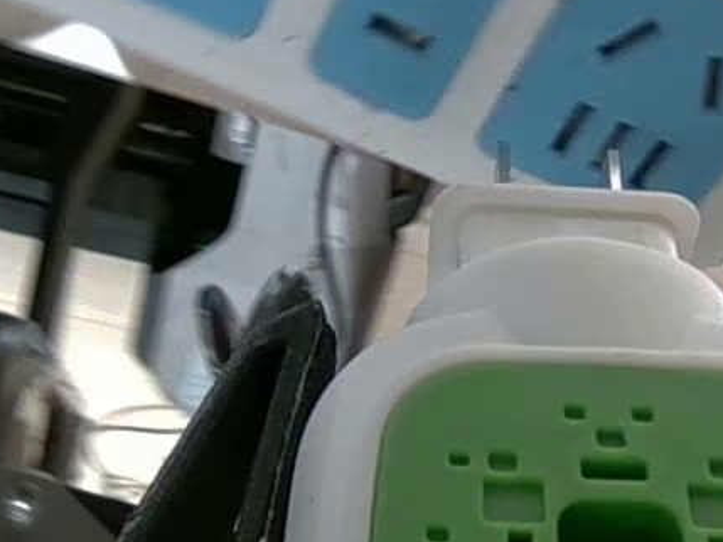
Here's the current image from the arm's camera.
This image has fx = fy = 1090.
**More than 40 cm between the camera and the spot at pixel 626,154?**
No.

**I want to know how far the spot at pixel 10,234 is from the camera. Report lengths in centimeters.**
About 85.3 cm from the camera.

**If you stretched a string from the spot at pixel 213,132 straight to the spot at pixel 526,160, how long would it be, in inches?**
Approximately 28.5 in.

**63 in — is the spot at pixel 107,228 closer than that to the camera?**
Yes.

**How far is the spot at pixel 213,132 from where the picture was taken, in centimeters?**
Depth: 88.3 cm.

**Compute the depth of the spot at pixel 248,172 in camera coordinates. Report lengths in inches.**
It's 33.2 in away.

